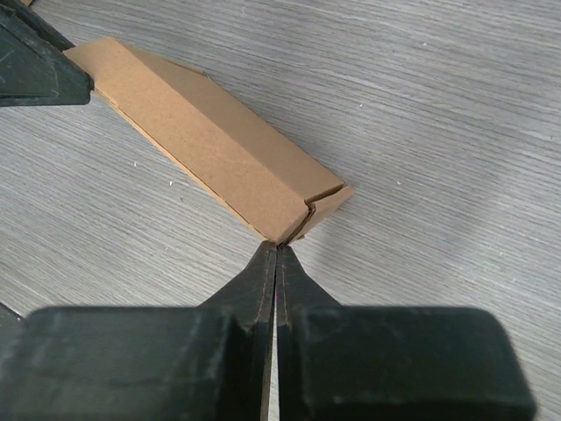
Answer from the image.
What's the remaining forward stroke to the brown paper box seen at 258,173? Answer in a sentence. The approach-axis offset between the TCP and the brown paper box seen at 258,173 is 0.020 metres.
